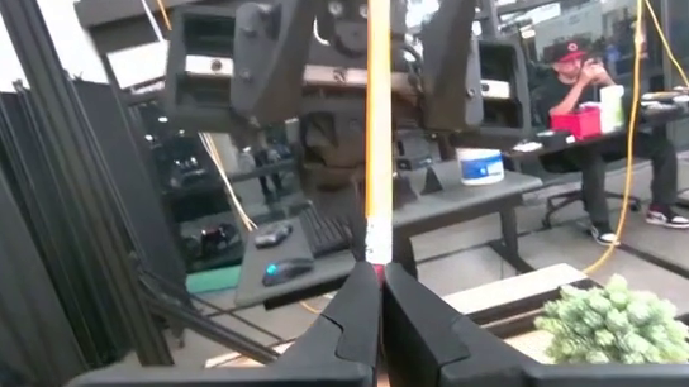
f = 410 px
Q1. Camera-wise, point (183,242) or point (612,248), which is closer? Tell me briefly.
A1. Point (612,248), I think.

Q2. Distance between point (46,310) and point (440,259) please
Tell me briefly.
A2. approx 2.41 meters

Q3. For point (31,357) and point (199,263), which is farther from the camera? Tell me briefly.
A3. I think point (199,263).

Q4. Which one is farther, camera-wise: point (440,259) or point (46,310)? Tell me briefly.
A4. I think point (440,259).

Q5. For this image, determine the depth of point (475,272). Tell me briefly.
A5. Close to 2.59 meters.

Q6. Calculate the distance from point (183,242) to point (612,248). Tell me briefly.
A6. My estimate is 3.31 meters.

